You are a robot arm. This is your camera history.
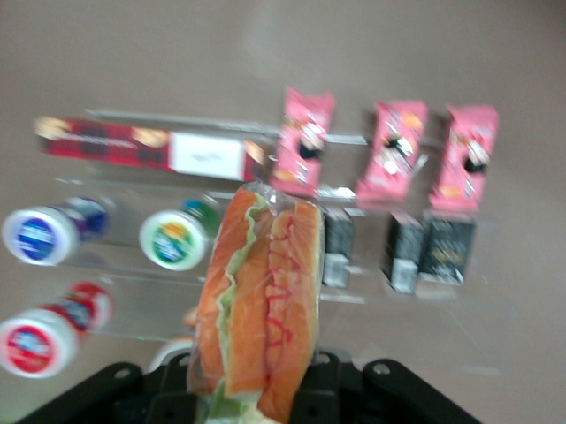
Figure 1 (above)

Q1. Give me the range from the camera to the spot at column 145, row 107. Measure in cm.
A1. 46.1 cm

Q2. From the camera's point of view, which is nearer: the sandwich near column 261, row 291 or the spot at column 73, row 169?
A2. The sandwich near column 261, row 291

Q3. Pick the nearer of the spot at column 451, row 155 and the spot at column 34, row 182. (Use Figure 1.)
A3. The spot at column 451, row 155

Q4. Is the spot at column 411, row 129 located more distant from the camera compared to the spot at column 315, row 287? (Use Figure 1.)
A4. Yes

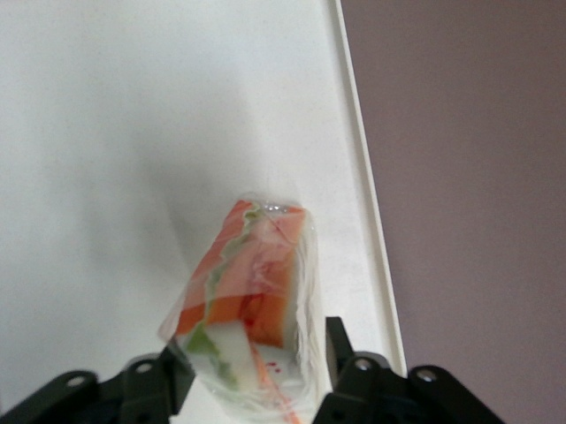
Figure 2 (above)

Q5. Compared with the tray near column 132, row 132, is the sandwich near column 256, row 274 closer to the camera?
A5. Yes

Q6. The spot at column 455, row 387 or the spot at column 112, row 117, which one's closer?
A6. The spot at column 455, row 387

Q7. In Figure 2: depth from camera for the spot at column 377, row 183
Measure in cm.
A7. 23.0 cm

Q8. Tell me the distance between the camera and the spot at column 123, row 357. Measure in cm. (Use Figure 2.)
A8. 21.2 cm

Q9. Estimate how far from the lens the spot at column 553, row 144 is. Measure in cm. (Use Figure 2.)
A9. 24.2 cm

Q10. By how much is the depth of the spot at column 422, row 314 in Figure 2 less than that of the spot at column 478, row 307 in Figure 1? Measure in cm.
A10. 27.7 cm

